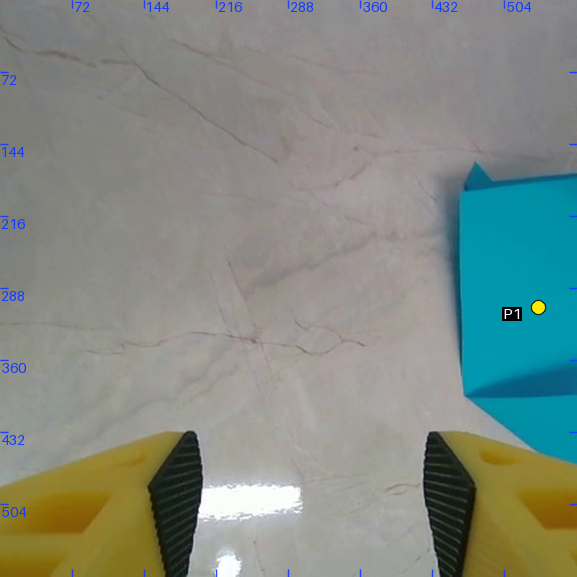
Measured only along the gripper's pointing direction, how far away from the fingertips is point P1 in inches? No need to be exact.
Approximately 6 inches.
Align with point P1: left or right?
Right.
